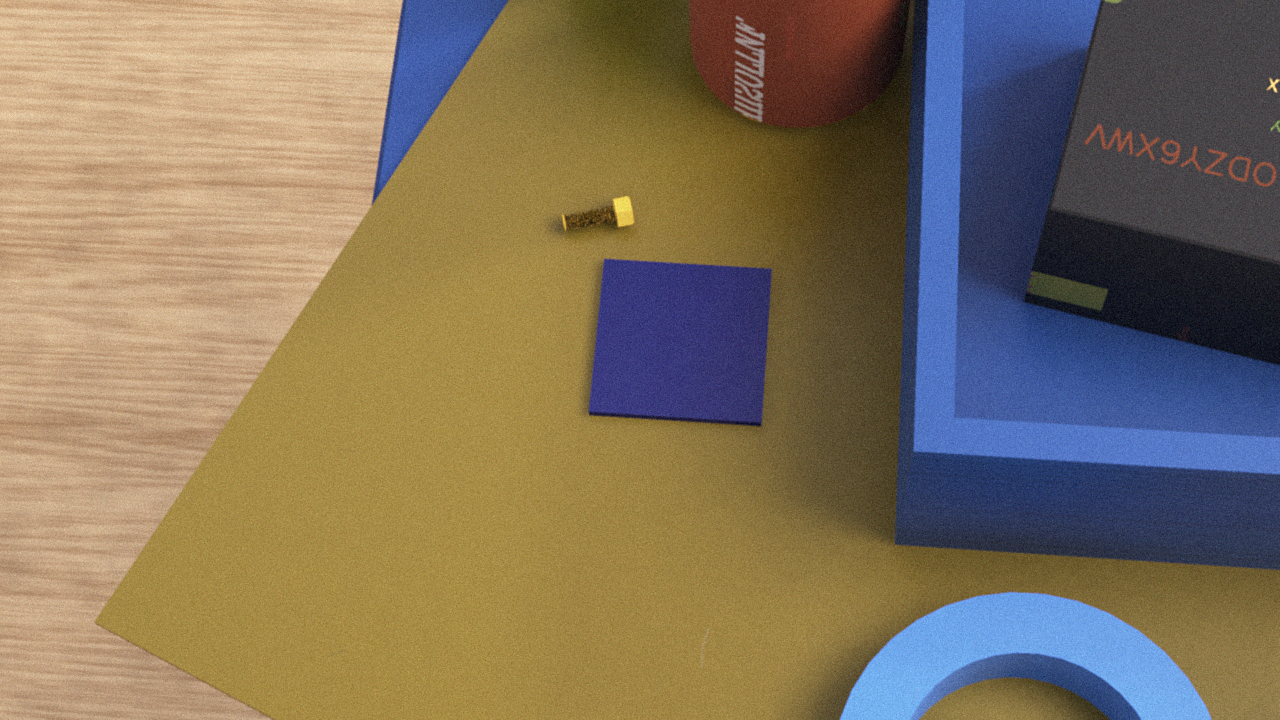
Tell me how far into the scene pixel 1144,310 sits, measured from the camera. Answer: around 0.726 metres
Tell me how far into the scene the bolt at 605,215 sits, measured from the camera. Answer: around 0.761 metres
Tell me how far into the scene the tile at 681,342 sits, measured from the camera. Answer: around 0.743 metres
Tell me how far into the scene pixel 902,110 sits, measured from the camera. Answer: around 0.782 metres
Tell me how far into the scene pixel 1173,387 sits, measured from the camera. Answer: around 0.731 metres
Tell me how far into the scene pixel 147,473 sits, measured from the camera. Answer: around 1.398 metres
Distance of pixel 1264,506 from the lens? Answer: around 0.662 metres
